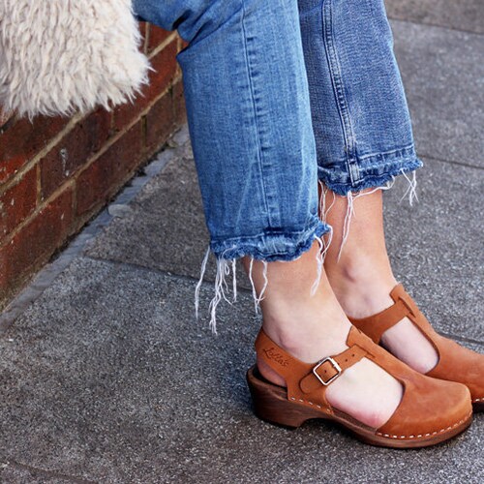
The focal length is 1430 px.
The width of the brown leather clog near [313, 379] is 10 cm.
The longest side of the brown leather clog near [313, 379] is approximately 23 cm.
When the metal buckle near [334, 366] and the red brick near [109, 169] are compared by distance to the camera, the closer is the metal buckle.
